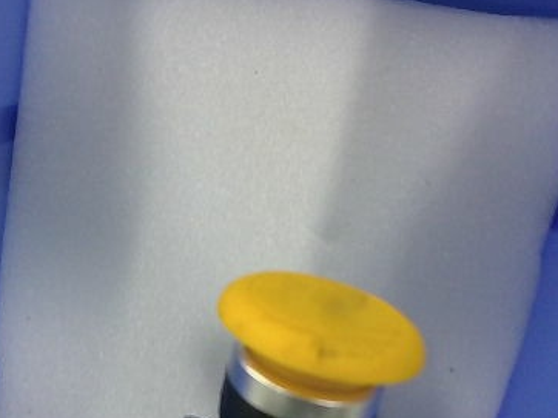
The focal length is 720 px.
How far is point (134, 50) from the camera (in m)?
0.219
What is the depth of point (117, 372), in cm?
24.0
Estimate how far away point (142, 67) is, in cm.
22.1
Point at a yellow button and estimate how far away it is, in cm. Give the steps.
Position in the image: (321, 337)
Edge pixels: (219, 313), (422, 364)
Size in pixels = sqrt((422 - 219)^2 + (364 - 313)^2) = 209 px
Physical size: about 4.4 cm
Distance from the camera = focal length * physical size / size in pixels = 720 * 4.4 / 209 = 15.2 cm
